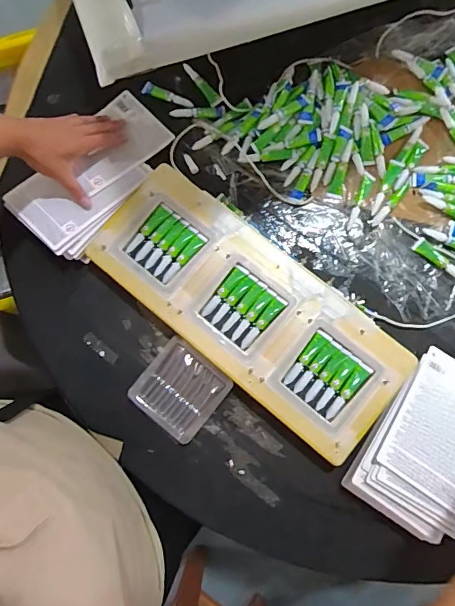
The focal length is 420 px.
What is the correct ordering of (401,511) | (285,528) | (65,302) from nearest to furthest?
(401,511)
(285,528)
(65,302)

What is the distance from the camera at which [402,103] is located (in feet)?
1.952

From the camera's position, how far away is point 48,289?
0.590m

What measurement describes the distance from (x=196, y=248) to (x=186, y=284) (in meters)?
0.051

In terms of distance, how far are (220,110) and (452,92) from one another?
13.17 inches

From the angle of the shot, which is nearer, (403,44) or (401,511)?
(401,511)

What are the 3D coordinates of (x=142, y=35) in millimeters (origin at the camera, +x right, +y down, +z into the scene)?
(-96, -300, 474)

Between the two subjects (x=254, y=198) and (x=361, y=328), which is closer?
(x=361, y=328)

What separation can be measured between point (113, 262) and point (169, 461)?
272mm

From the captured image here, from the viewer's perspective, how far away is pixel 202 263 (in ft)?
1.822

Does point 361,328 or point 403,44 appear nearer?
point 361,328

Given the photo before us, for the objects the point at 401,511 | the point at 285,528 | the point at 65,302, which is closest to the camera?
the point at 401,511

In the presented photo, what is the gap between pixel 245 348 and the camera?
0.537 metres

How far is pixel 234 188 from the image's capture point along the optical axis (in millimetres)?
611

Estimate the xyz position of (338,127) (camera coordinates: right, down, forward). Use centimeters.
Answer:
(15.4, -24.4, 58.7)

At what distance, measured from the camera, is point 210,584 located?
1215 mm

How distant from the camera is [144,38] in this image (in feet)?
1.564

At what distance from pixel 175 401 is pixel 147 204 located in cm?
26.8

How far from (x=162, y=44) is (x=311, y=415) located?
1.557ft

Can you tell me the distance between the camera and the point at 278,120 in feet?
1.968

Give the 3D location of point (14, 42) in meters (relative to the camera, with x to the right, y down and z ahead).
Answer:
(-0.444, -0.544, 0.882)

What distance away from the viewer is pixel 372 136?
586 millimetres

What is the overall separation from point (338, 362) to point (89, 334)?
0.336m
